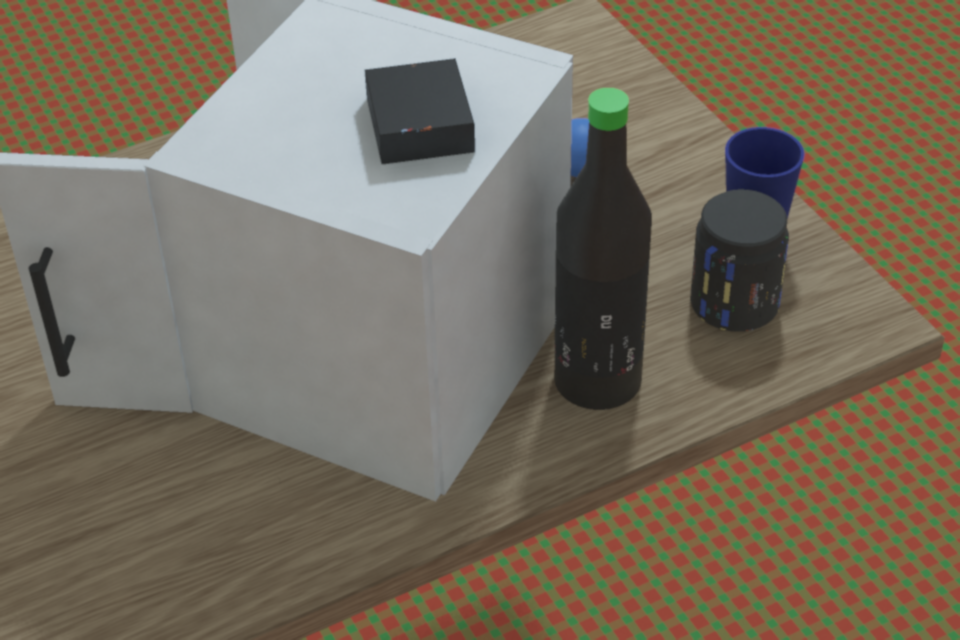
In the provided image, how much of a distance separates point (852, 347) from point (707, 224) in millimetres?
174

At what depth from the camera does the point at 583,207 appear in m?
1.369

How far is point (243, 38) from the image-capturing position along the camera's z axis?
1.603m

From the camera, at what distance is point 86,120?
3138 millimetres

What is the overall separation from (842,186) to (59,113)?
1.379 metres

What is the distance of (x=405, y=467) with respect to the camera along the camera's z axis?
1425 millimetres

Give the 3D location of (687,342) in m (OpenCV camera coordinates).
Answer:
(0.183, 0.020, 1.560)

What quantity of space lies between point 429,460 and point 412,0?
2.109m

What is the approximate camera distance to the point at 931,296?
109.27 inches

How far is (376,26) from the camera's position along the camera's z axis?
144.6 cm

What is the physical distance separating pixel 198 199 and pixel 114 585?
313 mm

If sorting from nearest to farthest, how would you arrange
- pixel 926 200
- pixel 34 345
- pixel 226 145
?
1. pixel 226 145
2. pixel 34 345
3. pixel 926 200

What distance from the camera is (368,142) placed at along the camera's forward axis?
1.339m

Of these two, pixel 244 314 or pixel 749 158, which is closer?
pixel 244 314

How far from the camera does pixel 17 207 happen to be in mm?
1359

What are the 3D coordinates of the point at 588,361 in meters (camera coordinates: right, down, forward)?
(0.090, 0.034, 1.465)

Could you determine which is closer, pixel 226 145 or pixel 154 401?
pixel 226 145

